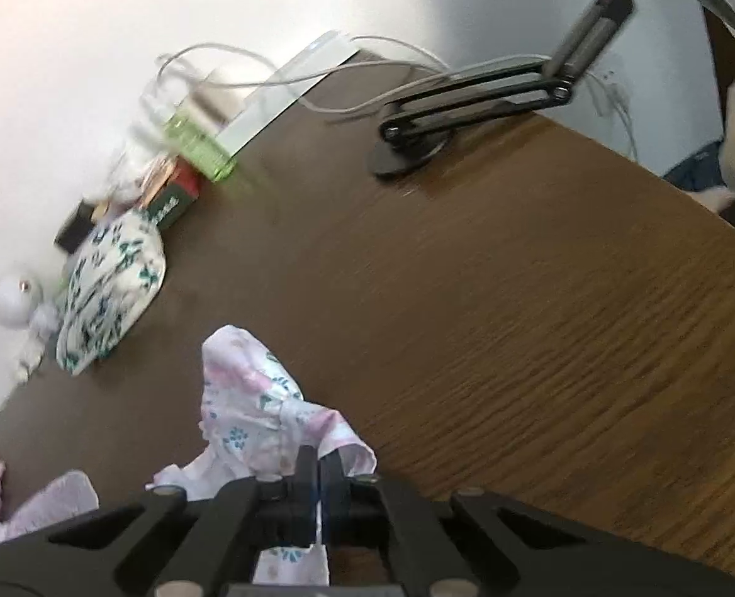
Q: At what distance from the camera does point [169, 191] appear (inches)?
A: 19.0 inches
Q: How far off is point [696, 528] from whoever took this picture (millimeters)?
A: 93 millimeters
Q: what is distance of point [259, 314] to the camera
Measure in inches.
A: 10.9 inches
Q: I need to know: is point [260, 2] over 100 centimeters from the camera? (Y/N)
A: N
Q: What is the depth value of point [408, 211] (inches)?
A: 9.9 inches
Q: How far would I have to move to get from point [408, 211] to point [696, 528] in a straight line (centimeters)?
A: 20.2 centimeters
